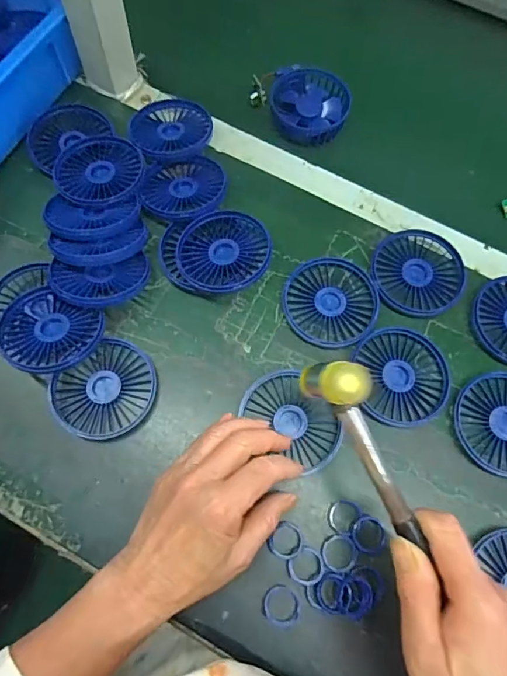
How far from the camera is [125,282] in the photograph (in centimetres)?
42.5

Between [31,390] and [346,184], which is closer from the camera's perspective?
[31,390]

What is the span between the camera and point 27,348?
0.393 meters

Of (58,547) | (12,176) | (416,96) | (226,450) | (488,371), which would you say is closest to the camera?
(226,450)

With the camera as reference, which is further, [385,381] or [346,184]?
[346,184]

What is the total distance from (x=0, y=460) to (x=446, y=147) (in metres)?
0.897

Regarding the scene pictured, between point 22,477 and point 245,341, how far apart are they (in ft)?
0.720

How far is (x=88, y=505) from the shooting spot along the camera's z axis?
37.5cm

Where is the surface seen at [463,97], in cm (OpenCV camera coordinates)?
(37.7, -43.1, 82.5)

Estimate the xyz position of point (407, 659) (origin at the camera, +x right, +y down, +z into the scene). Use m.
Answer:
(0.087, 0.181, 0.259)

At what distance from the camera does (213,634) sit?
13.73 inches

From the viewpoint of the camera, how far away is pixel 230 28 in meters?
0.824

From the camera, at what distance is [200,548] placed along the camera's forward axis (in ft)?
0.969

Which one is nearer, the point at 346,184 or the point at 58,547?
the point at 58,547

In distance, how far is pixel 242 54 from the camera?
0.859 meters

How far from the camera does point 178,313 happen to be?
43.1 cm

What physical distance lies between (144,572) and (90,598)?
0.125 ft

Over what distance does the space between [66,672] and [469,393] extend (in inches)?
14.30

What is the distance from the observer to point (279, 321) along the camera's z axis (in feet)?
1.412

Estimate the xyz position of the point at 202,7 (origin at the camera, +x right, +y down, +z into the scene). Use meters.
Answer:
(-0.087, -0.569, 0.792)

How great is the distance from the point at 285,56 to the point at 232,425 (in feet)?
2.632

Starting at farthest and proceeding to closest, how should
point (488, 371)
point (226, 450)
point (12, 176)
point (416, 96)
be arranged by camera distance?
point (416, 96) > point (12, 176) > point (488, 371) > point (226, 450)

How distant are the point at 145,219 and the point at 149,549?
0.301m
